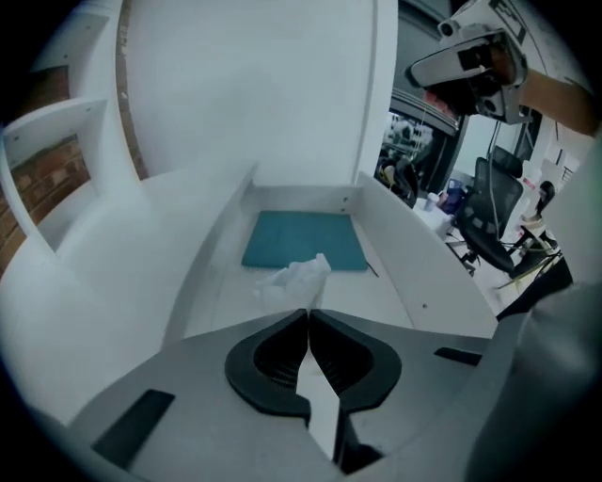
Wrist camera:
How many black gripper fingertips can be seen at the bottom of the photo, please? There are two black gripper fingertips.
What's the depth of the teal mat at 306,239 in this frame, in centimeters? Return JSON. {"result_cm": 29.2}
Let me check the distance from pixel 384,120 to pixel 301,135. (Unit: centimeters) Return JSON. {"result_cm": 38.2}
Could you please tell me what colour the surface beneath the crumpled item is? It's white.
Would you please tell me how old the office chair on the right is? Sorry, the photo can't show that.
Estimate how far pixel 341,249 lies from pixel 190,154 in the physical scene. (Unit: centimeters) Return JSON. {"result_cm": 73.1}
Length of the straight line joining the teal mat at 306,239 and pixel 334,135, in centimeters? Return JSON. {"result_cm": 52.0}
